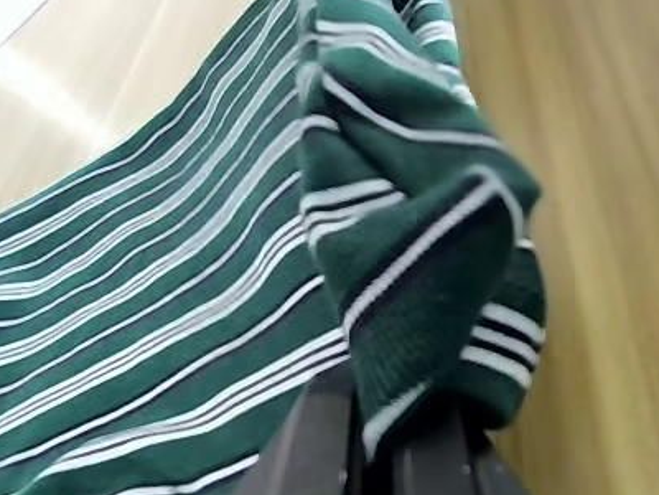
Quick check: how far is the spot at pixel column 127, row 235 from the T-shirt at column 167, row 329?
roughly 8.2 cm

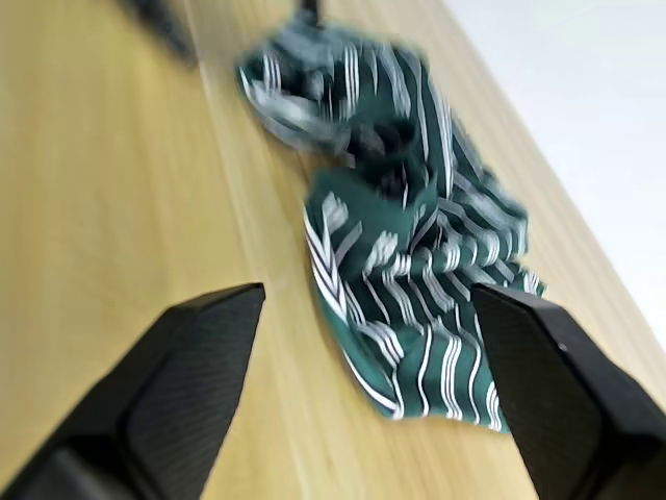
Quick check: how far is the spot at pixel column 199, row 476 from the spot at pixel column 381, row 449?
roughly 13.4 cm

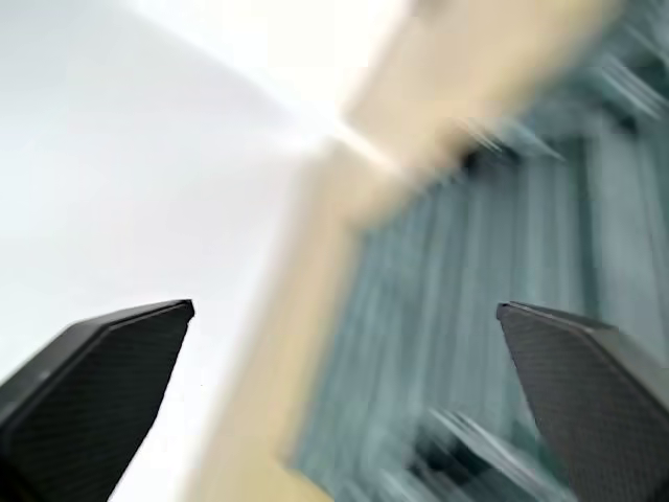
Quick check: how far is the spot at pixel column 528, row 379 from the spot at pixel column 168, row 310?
roughly 9.5 cm

